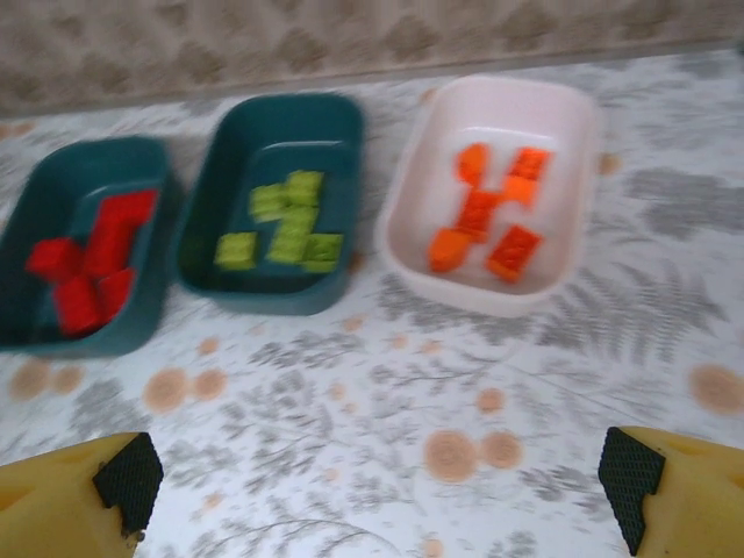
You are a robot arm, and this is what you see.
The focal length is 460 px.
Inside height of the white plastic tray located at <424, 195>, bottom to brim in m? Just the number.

0.061

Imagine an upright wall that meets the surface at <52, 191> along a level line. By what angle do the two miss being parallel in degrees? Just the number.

6

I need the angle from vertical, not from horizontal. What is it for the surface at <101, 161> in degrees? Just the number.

11

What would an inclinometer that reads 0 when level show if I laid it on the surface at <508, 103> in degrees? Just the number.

75

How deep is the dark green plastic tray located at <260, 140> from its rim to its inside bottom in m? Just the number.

0.062

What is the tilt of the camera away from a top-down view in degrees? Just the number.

30

